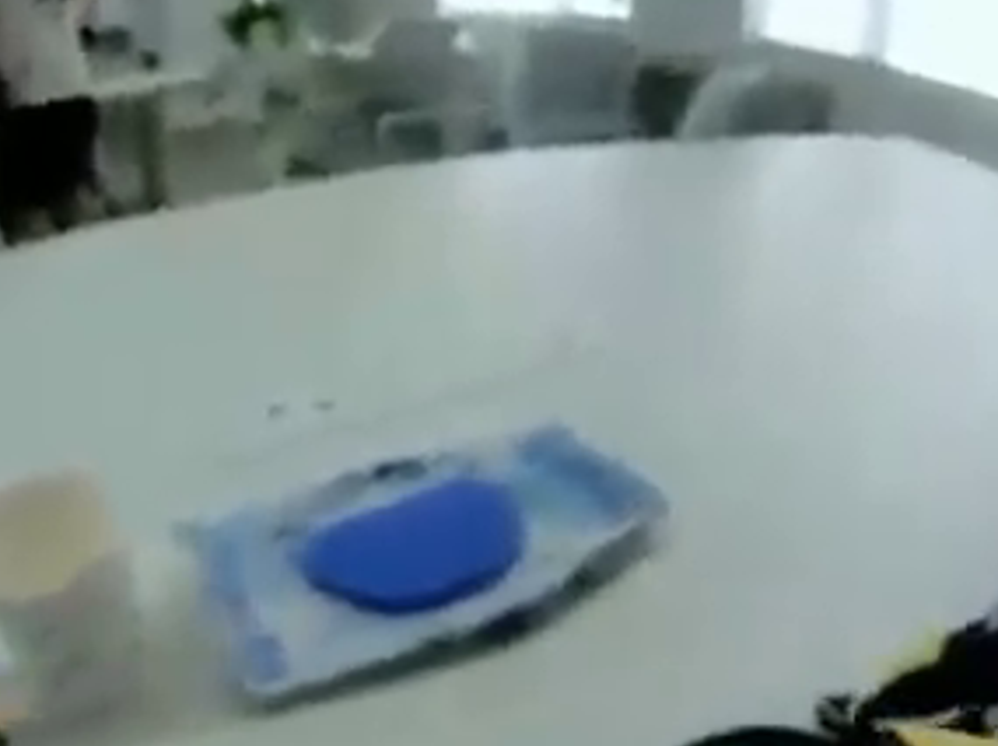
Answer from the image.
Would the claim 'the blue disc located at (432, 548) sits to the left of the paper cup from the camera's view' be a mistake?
Yes
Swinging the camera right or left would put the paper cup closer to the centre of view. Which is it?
Left
